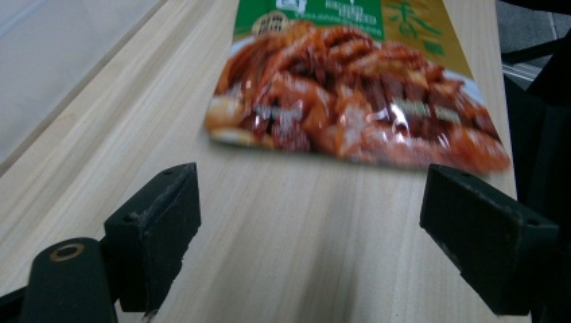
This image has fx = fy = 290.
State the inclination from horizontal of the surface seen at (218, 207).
0 degrees
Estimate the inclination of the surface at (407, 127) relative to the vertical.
84 degrees
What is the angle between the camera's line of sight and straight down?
30 degrees
